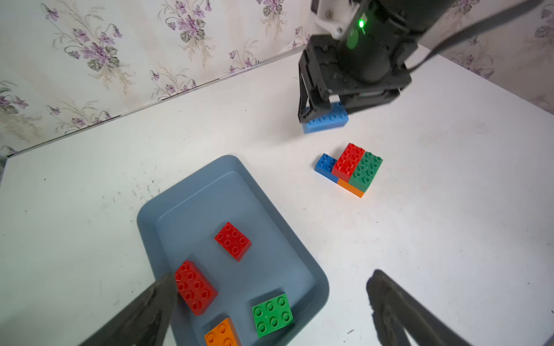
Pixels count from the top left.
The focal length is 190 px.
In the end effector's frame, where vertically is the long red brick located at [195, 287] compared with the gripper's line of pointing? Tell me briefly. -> Around 6.6 inches down, I think.
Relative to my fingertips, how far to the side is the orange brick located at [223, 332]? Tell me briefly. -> Estimate: 2.5 inches to the left.
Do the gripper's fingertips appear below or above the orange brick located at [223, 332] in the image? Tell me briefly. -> In the image, the gripper's fingertips are above the orange brick located at [223, 332].
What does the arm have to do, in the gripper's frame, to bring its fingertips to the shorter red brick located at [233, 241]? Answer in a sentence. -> The fingertips will meet the shorter red brick located at [233, 241] after a gripper-frame move of 2.4 inches to the left, 5.4 inches down and 6.2 inches forward.
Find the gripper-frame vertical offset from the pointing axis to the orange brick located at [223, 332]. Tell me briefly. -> 7.5 inches down relative to the gripper axis.
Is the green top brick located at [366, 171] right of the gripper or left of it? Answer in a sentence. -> For the green top brick located at [366, 171], it's right.
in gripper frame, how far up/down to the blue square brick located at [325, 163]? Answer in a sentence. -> The up/down move of the end effector in its own frame that lines it up with the blue square brick located at [325, 163] is 2.6 inches down.
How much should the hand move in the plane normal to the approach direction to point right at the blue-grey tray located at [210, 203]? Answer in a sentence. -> Aligning the claw with the blue-grey tray located at [210, 203] in the end effector's frame takes 4.6 inches to the left and 4.9 inches down.
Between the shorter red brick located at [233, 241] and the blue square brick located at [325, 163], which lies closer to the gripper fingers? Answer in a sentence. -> Closest is the shorter red brick.
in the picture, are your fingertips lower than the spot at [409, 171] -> Yes.
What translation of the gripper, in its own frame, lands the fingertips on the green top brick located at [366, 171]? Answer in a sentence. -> The fingertips will meet the green top brick located at [366, 171] after a gripper-frame move of 6.2 inches to the right, 2.4 inches down and 9.1 inches forward.
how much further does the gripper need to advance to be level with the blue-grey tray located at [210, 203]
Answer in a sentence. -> I'd say 9.1 inches.
